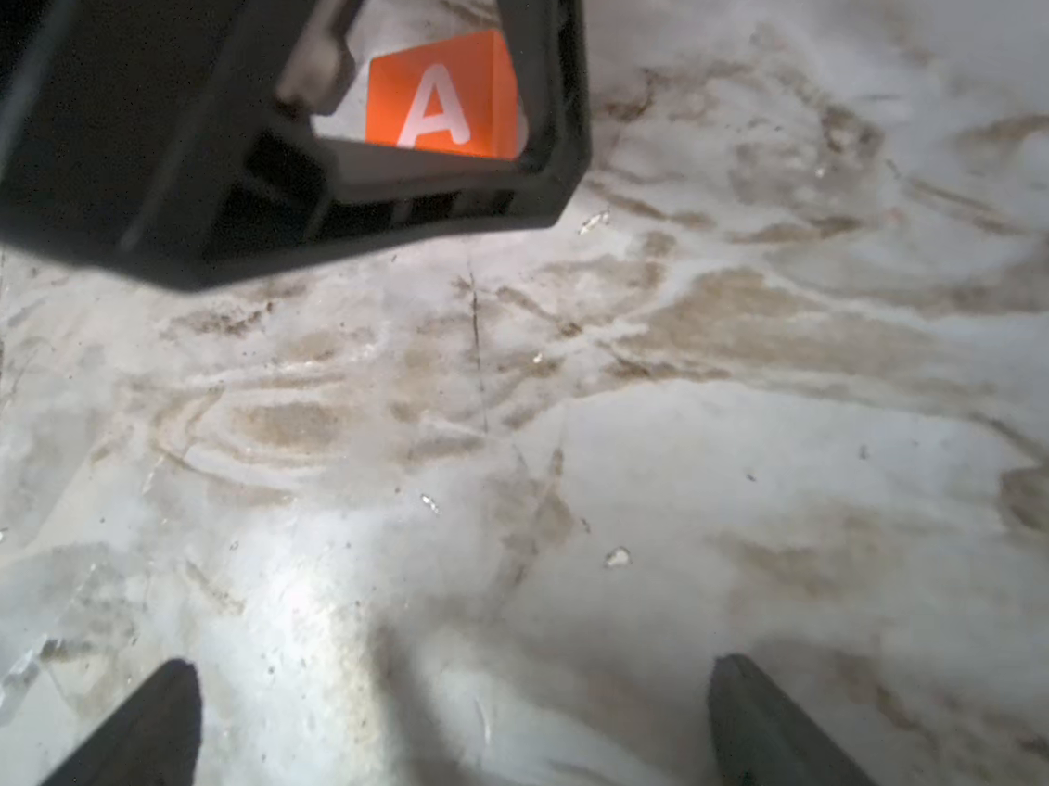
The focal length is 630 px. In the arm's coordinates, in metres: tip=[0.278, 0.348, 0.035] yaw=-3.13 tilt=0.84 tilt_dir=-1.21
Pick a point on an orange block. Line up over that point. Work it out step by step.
Orange block: at (441, 87)
Going straight down, the gripper lands at: (497, 672)
Offset right in the image ≈ -0.004 m
Offset up in the image ≈ 0.103 m
Image right, in the arm's axes = (cos(yaw), sin(yaw)) = (cos(-3.13), sin(-3.13)) = (-1.000, -0.012)
Image up, in the arm's axes = (-sin(yaw), cos(yaw)) = (0.012, -1.000)
Move = offset right × image right + offset up × image up = -0.004 × (-1.000, -0.012) + 0.103 × (0.012, -1.000) = (0.005, -0.103) m
Goal = tip + move = (0.278, 0.348) + (0.005, -0.103) = (0.283, 0.245) m
Length of the move = √(0.005² + (-0.103)²) = 0.103 m
Lined up already (within 0.02 m)? 0.103 ≥ 0.02, so no
